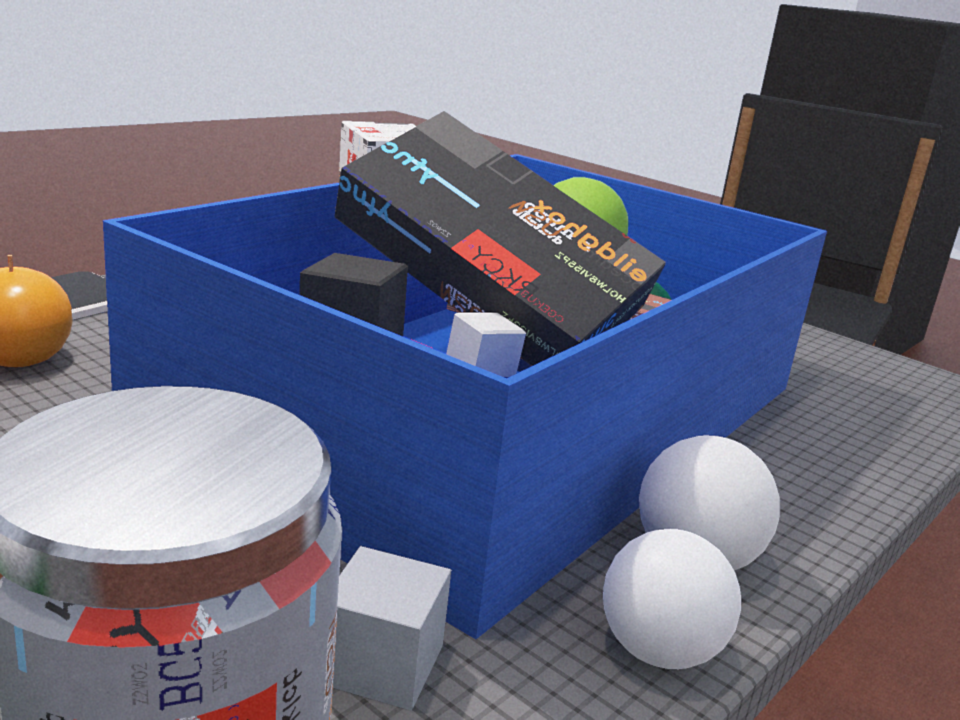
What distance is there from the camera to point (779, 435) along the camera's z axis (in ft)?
2.02

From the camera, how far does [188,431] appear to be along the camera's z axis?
9.27 inches

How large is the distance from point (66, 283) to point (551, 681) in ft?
1.66

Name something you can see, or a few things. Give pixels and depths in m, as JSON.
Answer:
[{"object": "cube", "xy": [487, 342], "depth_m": 0.471}, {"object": "block", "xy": [389, 626], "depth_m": 0.346}]

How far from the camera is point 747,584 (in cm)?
45.8

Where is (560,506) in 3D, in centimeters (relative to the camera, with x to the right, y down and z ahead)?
(3.7, 6.7, 42.7)

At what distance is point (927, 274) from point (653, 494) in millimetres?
2949

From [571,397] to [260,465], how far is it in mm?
198

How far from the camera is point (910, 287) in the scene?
9.628 feet

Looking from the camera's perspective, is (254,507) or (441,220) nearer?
(254,507)

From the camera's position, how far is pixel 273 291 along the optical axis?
1.378 feet

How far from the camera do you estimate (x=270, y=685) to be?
0.702 feet

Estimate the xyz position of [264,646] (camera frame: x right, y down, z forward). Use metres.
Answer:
(-0.048, 0.064, 0.208)

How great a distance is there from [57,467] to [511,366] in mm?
296

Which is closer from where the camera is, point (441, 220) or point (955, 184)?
point (441, 220)

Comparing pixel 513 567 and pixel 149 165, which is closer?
pixel 513 567

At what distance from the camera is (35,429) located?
0.23m

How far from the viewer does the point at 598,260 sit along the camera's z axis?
518 mm
